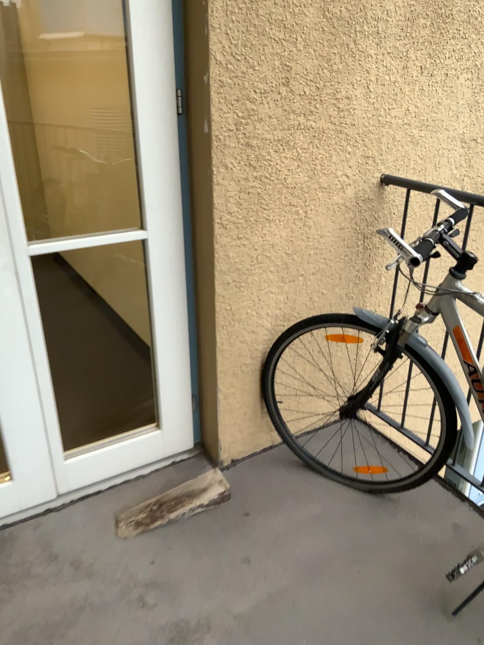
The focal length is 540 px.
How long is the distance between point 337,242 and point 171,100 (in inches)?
30.3

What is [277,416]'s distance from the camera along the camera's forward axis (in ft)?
6.75

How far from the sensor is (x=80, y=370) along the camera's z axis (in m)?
2.75

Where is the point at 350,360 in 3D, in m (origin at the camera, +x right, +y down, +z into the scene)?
(0.46, 0.19, 2.25)

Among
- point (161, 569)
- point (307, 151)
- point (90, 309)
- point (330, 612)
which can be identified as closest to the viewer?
point (330, 612)

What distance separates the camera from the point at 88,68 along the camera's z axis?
2893 mm

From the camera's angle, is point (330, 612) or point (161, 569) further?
point (161, 569)

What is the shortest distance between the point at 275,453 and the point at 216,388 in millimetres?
385

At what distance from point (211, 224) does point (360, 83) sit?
0.69 meters

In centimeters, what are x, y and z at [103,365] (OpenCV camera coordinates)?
(-71, 26, 281)

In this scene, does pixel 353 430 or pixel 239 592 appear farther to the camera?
pixel 353 430

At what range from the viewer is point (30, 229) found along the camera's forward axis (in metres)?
3.36

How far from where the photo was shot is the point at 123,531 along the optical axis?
5.83 feet

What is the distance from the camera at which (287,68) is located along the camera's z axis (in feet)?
5.36

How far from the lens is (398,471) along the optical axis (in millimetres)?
2055

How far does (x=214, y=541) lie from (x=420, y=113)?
5.45 feet

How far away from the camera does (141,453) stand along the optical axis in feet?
6.72

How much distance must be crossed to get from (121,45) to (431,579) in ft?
9.00

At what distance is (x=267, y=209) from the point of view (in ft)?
5.85

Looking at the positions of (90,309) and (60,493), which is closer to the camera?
(60,493)

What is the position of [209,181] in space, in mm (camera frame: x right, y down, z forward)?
(-97, -408, 1644)

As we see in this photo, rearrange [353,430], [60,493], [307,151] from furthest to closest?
[353,430]
[60,493]
[307,151]

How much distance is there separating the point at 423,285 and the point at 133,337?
77.2 inches
